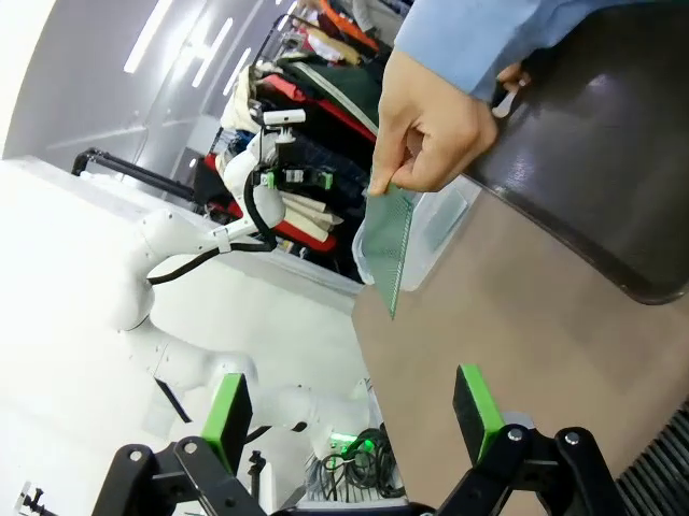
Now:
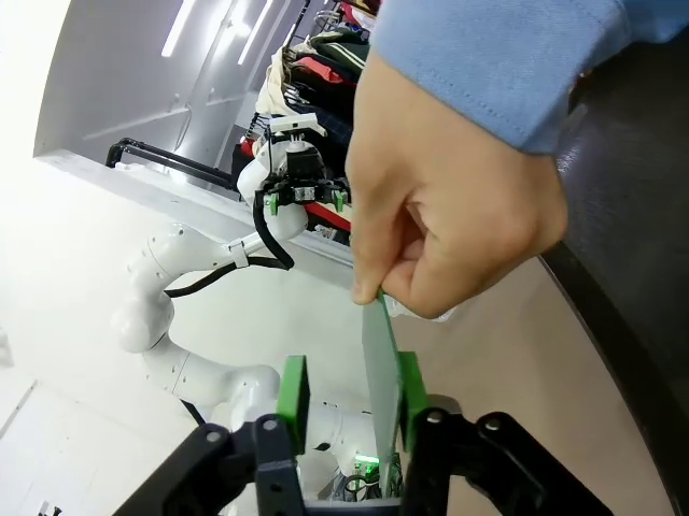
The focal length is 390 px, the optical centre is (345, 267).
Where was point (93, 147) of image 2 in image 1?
[56, 157]
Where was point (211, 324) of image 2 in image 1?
[171, 333]
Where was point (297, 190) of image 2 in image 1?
[288, 172]
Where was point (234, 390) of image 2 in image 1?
[212, 373]
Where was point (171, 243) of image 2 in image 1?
[161, 226]
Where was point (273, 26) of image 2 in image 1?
[230, 50]
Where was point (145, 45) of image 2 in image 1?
[111, 59]
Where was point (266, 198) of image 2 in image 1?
[263, 175]
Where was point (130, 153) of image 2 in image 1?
[96, 162]
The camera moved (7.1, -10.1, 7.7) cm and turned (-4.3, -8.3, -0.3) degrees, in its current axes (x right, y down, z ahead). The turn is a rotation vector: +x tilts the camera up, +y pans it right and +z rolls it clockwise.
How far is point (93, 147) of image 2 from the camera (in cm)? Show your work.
In image 1: (56, 157)
Lens distortion: too large to triangulate
Estimated depth ≈ 214.3 cm
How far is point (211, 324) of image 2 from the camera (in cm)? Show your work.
In image 1: (171, 333)
Lens distortion: too large to triangulate
Estimated depth ≈ 195.9 cm
